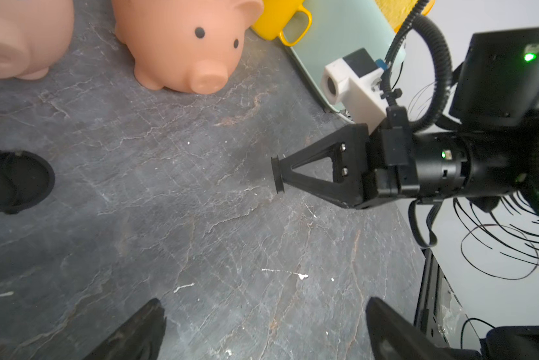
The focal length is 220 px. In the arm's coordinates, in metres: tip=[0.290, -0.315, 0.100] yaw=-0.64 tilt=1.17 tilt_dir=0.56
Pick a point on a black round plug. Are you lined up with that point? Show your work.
Black round plug: at (6, 180)
Spot straight below the gripper: (179, 312)
Error right in the image ≈ -0.114 m
Error up in the image ≈ 0.059 m
Image right, in the arm's axes = (cos(yaw), sin(yaw)) = (cos(-0.64), sin(-0.64)) = (0.802, -0.597)
Image up, in the arm's axes = (-sin(yaw), cos(yaw)) = (0.597, 0.802)
Move = error right × image right + error up × image up = -0.114 × (0.802, -0.597) + 0.059 × (0.597, 0.802) = (-0.056, 0.115) m
New position = tip + move = (0.290, -0.315) + (-0.056, 0.115) = (0.234, -0.200) m
Length of the move = √((-0.056)² + 0.115²) = 0.128 m
Lined up (within 0.02 m)? 0.128 ≥ 0.02, so no
